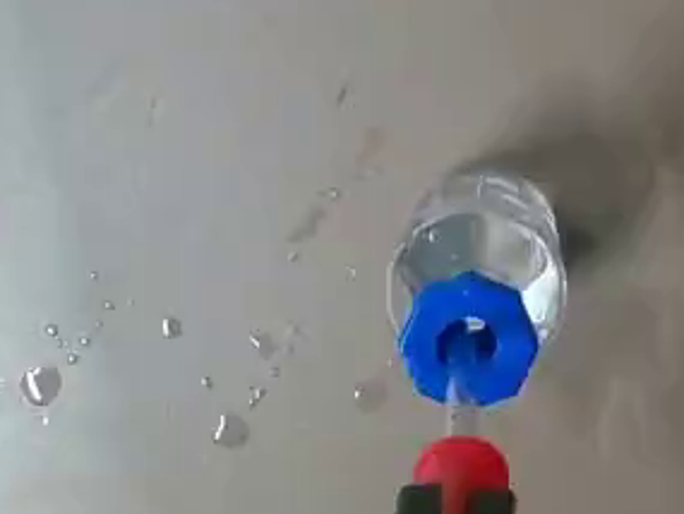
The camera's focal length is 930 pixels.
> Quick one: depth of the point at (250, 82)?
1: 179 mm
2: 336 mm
2
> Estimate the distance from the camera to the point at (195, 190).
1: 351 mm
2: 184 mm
1
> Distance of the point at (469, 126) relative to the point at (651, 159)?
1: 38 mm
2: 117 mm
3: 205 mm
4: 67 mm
4
